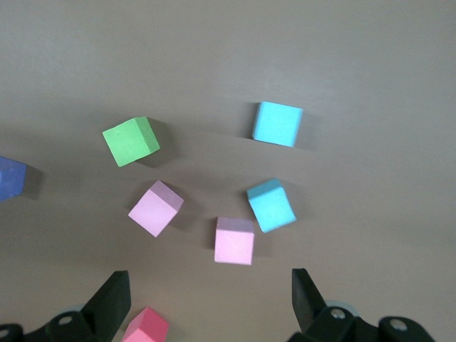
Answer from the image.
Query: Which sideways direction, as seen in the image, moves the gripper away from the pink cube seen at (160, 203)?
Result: right
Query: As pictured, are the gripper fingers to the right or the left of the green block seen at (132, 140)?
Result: right
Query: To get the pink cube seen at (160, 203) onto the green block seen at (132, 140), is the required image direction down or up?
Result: up
